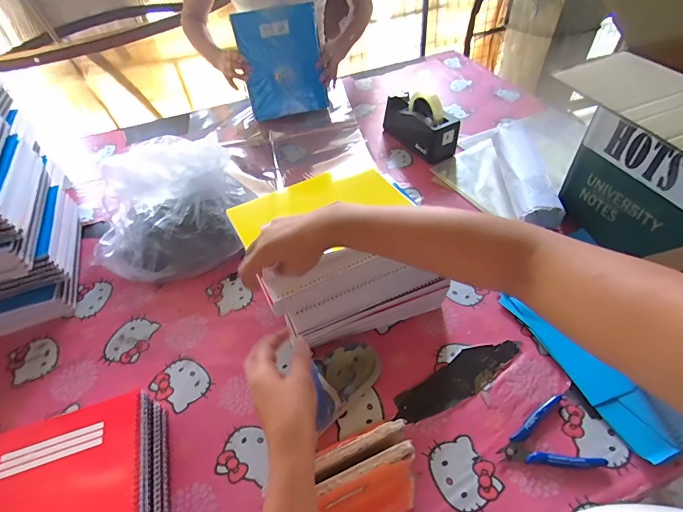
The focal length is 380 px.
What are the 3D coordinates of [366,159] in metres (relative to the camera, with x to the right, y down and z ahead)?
(0.061, -0.232, 0.916)

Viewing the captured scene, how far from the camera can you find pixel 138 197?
2.329 feet

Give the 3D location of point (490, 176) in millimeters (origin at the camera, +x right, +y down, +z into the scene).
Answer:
(342, -184, 875)

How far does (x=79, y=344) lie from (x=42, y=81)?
1417 mm

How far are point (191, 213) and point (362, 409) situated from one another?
43.7 cm

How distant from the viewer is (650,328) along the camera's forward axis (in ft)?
0.795

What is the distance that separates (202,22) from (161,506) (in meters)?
1.242

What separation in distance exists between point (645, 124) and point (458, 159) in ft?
1.662

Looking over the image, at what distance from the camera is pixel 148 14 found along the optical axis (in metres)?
1.525

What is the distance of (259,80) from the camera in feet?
3.361

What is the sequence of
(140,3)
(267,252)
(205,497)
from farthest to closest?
(140,3), (205,497), (267,252)

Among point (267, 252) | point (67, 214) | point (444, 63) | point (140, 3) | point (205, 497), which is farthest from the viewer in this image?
point (140, 3)

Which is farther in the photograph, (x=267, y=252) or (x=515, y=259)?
(x=267, y=252)

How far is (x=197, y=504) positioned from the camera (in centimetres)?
46.0

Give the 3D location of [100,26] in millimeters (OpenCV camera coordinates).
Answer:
(-978, -930, 1541)

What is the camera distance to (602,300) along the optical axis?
264mm

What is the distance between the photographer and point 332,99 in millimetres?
1158

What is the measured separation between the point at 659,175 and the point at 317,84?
83.5 cm

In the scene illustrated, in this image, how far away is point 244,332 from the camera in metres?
0.618

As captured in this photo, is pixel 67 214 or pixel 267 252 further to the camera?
pixel 67 214

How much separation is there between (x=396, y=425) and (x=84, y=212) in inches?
32.40

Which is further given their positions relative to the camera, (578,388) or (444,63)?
(444,63)

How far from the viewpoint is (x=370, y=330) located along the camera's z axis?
23.92 inches
